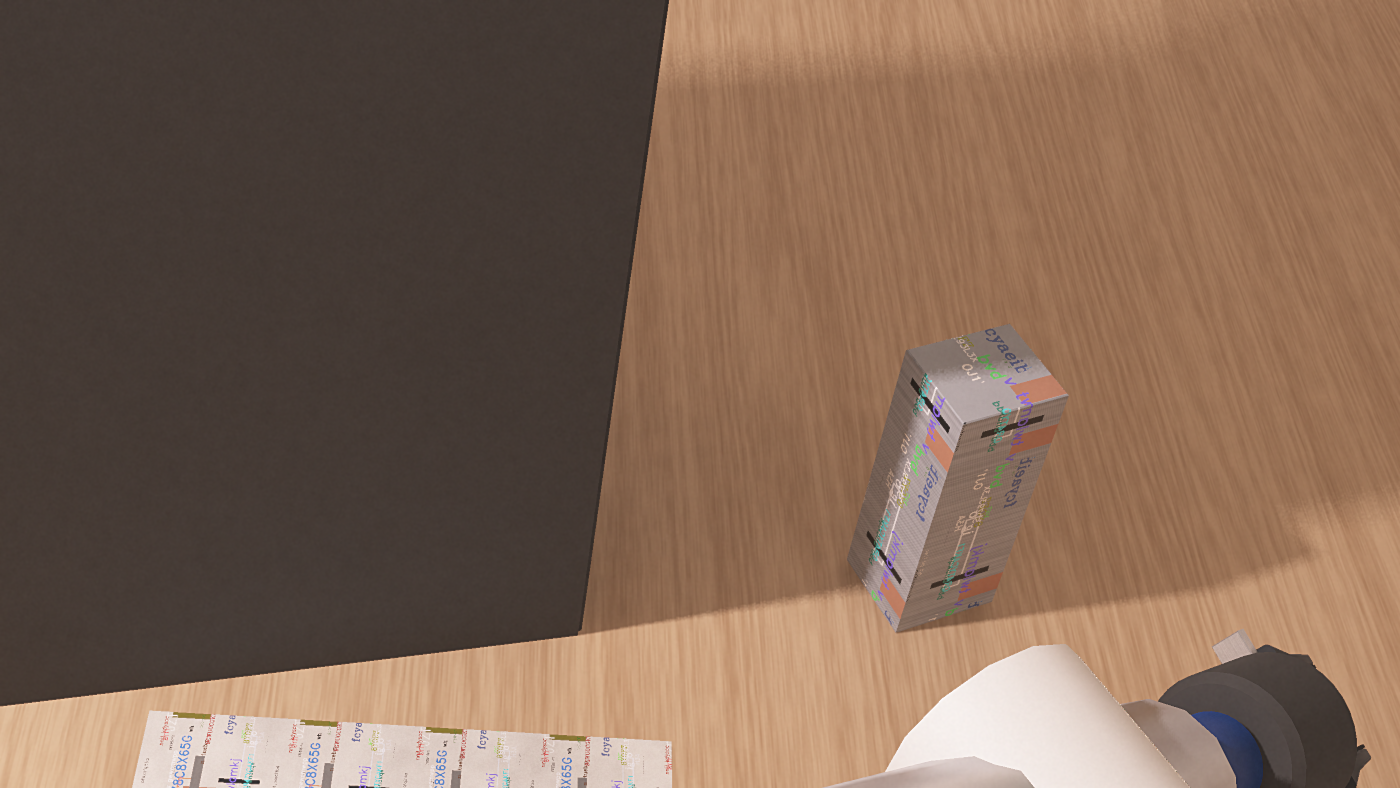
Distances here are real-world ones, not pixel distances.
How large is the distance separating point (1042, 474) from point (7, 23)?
77.1 centimetres

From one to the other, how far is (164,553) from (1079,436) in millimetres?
641

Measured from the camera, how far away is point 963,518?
113.1 cm

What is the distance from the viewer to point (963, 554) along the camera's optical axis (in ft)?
3.81

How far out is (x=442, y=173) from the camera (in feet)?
2.89

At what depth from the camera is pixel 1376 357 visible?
1.44 metres

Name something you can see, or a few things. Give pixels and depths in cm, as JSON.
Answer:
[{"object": "box", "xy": [954, 474], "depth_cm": 109.3}]

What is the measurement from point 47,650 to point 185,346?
23.6cm

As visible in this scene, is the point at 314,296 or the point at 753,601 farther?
the point at 753,601

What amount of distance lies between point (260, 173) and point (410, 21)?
102 mm

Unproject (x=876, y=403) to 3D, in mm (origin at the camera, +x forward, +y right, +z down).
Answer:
(1336, 123, 7)

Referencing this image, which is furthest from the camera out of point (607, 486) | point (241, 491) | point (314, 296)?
point (607, 486)

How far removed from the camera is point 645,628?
1168mm

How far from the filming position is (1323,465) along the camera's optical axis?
53.18 inches

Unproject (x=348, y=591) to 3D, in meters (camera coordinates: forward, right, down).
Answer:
(1.075, -0.198, 0.111)

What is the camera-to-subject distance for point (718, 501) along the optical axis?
49.25 inches

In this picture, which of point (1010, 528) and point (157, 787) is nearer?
point (157, 787)

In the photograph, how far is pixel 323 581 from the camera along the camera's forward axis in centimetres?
106.3
